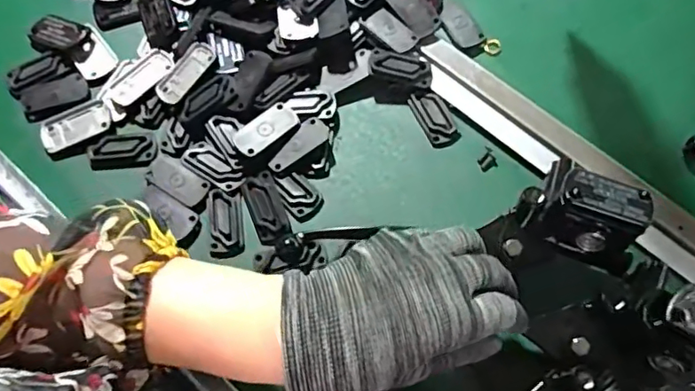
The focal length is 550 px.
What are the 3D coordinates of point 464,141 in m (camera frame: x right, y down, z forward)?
(0.087, -0.040, 0.403)

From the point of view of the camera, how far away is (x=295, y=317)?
0.267m

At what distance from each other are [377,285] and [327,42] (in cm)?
21.7

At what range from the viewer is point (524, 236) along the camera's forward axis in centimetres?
33.9

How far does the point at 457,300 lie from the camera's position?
0.258m

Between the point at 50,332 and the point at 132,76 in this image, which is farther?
the point at 132,76

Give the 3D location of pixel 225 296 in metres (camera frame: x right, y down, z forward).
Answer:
(-0.063, 0.053, 0.288)

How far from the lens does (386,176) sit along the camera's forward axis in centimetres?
40.2

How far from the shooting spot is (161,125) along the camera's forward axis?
1.389 ft

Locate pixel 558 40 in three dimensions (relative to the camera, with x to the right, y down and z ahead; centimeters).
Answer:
(16.5, -12.1, 42.4)

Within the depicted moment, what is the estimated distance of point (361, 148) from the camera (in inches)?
16.18

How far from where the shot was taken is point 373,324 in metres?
0.260

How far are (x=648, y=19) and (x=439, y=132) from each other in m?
0.201

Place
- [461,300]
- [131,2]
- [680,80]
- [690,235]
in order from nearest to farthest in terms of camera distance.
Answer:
[461,300] → [690,235] → [680,80] → [131,2]

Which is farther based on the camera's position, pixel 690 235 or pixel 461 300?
pixel 690 235

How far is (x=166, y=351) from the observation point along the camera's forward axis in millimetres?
279

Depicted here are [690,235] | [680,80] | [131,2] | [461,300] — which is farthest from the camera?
[131,2]

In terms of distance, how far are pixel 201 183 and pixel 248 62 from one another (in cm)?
9.6

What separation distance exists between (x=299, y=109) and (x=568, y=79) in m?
0.207

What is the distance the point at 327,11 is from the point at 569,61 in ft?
0.623

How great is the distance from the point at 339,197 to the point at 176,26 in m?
0.190

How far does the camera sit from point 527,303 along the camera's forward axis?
32.8 cm

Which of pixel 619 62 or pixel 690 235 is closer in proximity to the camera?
pixel 690 235
